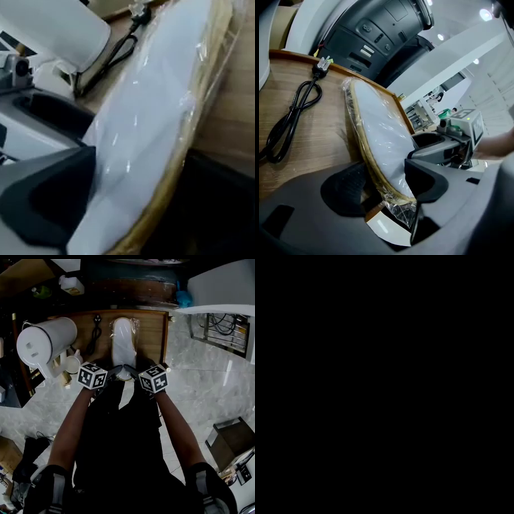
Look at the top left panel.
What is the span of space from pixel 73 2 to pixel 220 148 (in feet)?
1.123

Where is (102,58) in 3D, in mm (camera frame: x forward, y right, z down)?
(310, -52, -131)

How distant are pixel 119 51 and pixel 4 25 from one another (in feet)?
0.721

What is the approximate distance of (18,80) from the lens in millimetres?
174

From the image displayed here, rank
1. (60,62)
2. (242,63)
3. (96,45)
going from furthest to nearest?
(96,45) → (60,62) → (242,63)

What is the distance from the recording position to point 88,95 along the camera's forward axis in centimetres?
27.6

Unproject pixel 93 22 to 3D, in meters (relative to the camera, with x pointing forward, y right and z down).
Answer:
(0.298, -0.075, -0.208)

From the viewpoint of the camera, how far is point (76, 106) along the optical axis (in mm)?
197

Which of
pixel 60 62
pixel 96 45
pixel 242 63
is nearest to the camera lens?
pixel 242 63

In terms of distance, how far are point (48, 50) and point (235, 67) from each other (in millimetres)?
313

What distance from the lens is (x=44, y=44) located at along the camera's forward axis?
0.916 ft

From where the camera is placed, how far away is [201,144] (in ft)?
0.400

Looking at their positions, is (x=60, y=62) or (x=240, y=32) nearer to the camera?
(x=240, y=32)

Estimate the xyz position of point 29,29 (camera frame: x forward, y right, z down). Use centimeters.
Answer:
(25.2, -18.2, -16.2)

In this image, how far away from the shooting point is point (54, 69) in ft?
0.911

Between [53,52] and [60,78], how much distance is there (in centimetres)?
6.2

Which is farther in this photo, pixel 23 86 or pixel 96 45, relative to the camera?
pixel 96 45

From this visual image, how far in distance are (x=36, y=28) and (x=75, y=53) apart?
86 mm

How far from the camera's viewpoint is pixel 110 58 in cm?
25.3

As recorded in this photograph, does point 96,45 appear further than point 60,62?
Yes

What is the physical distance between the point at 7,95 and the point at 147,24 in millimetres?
220

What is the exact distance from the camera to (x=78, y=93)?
0.295 m

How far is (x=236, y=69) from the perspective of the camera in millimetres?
114
